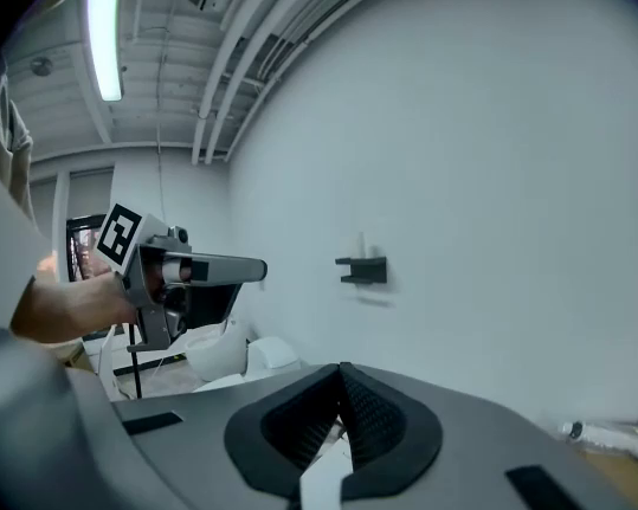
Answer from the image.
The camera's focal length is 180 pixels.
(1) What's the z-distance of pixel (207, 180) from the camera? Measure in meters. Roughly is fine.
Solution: 2.23
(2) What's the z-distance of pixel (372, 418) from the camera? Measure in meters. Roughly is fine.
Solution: 0.06
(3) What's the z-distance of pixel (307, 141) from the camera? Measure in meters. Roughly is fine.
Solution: 0.91
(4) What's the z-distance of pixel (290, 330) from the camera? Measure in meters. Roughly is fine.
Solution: 1.19
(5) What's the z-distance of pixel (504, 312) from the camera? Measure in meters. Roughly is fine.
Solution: 0.30
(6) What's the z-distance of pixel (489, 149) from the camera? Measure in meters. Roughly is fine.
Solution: 0.32
